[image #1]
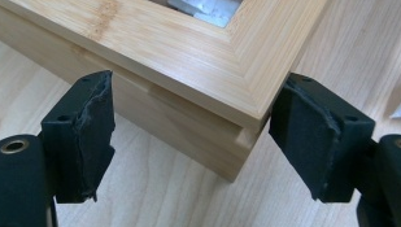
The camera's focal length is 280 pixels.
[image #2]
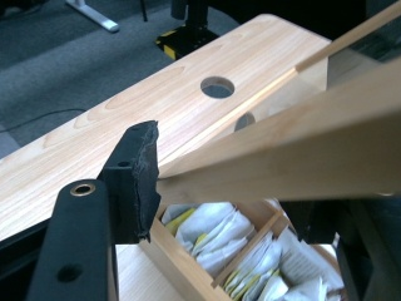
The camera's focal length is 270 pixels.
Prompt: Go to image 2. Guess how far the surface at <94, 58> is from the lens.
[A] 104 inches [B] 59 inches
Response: [B] 59 inches

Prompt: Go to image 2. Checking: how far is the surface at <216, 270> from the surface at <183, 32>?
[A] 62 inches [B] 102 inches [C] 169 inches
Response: [A] 62 inches

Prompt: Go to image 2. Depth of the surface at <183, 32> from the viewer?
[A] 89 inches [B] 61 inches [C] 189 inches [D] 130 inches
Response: [B] 61 inches

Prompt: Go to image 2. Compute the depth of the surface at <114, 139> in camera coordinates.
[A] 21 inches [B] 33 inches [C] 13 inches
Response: [C] 13 inches

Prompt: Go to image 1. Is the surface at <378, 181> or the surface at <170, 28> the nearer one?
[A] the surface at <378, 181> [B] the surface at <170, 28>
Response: [A] the surface at <378, 181>

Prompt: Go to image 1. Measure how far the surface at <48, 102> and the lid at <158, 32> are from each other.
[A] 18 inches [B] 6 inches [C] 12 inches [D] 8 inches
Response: [B] 6 inches

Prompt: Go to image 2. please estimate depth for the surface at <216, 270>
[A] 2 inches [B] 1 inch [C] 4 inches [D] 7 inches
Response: [D] 7 inches

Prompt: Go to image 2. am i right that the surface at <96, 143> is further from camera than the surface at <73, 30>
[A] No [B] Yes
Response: [A] No

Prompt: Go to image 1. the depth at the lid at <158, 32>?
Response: 4 inches

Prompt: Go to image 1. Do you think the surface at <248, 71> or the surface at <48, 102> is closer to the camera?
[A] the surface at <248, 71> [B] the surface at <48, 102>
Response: [A] the surface at <248, 71>

